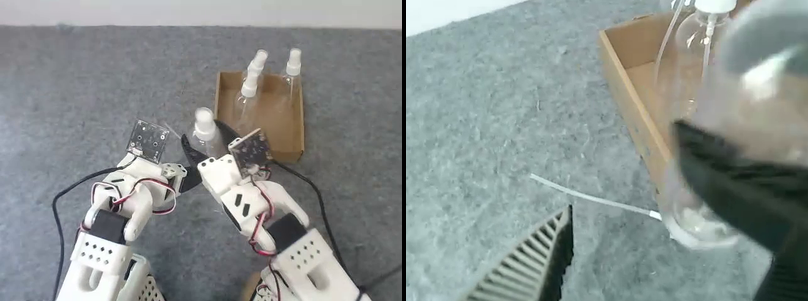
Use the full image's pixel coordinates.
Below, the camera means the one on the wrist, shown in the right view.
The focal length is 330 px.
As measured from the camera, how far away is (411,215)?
26.5 cm

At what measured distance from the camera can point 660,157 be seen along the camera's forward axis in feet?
0.721

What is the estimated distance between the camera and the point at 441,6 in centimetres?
39.4

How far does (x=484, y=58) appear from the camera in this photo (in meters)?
0.369

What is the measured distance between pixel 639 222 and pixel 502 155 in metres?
0.134

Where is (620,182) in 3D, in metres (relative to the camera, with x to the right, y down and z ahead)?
(0.010, 0.026, 0.266)

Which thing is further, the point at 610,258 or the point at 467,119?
the point at 467,119

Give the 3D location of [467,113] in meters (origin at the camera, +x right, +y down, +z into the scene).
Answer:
(-0.135, -0.035, 0.324)

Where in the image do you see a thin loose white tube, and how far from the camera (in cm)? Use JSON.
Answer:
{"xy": [595, 198], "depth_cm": 26.0}

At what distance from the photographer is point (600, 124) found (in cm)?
30.2

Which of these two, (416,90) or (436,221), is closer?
(436,221)

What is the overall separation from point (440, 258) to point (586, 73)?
21.3 centimetres

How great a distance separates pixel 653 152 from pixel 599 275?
94 mm

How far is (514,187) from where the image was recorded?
272 millimetres

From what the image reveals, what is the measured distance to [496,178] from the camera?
0.278m

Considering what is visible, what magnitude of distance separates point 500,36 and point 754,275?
0.353 m

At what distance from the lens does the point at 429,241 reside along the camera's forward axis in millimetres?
251

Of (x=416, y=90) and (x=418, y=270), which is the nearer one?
(x=418, y=270)
